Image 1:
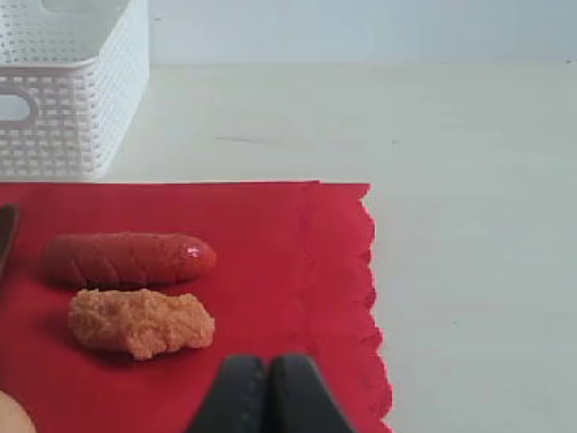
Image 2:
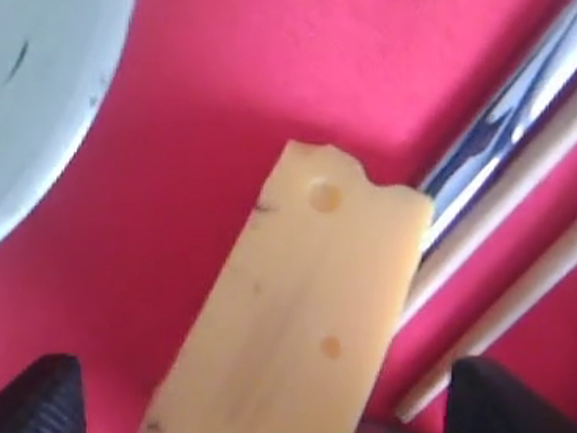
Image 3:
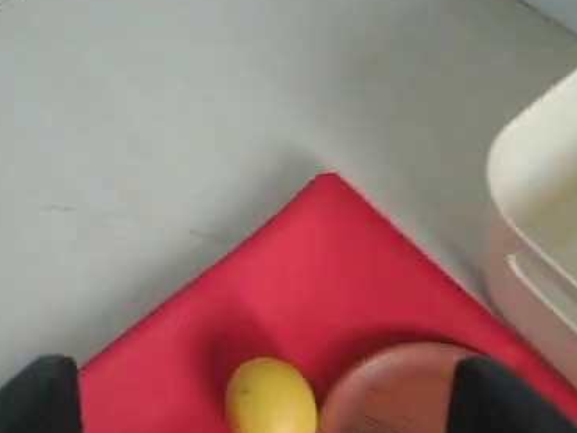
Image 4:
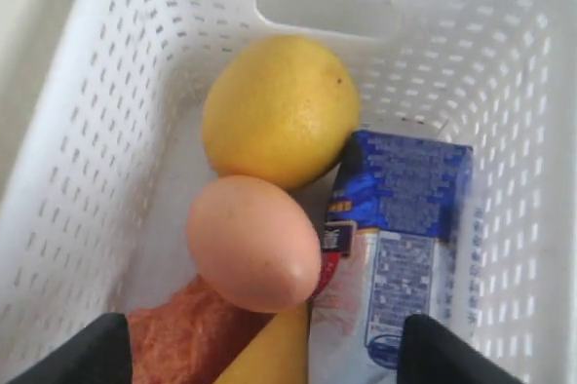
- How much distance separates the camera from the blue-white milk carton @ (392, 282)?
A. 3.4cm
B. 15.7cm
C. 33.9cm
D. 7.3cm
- B
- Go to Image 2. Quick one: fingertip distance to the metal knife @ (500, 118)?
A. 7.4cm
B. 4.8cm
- A
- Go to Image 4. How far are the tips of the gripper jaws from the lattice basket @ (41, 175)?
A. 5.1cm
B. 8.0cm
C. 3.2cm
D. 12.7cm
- B
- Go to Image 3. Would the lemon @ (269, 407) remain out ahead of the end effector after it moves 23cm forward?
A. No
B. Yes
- B
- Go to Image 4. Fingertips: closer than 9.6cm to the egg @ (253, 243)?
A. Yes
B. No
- A
